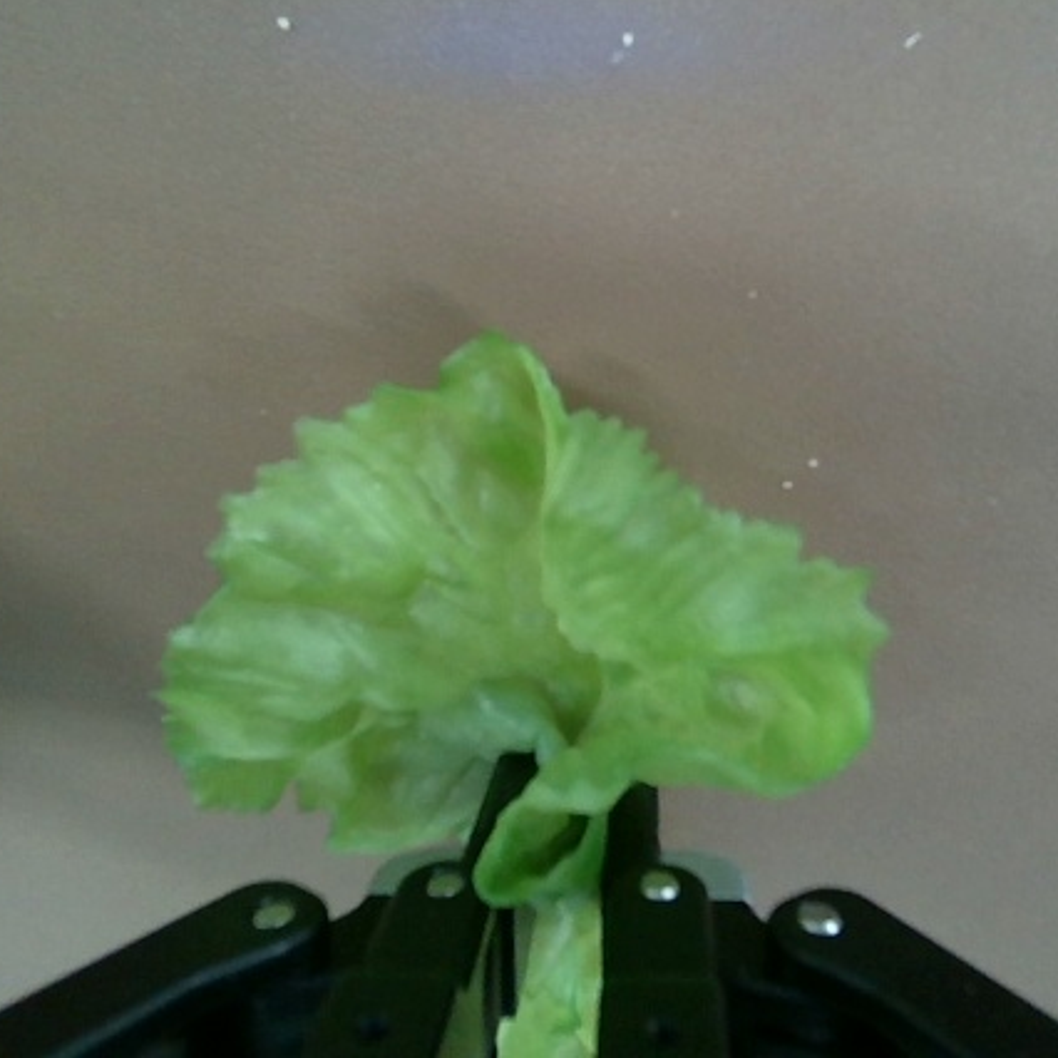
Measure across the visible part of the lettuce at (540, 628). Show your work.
Actual size ≈ 7.5 cm
Edge pixels: (361, 851), (668, 470)
Apparent size = √((668 − 361)² + (851 − 470)²) = 489 px
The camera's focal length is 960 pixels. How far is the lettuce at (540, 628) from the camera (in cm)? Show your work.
Depth = focal length × actual size / apparent size = 960 × 7.5 / 489 = 14.7 cm
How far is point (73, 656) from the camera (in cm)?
16.7
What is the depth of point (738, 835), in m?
0.172
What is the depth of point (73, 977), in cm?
10.0
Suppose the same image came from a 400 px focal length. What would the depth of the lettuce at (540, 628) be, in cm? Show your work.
Depth = focal length × actual size / apparent size = 400 × 7.5 / 489 = 6.1 cm
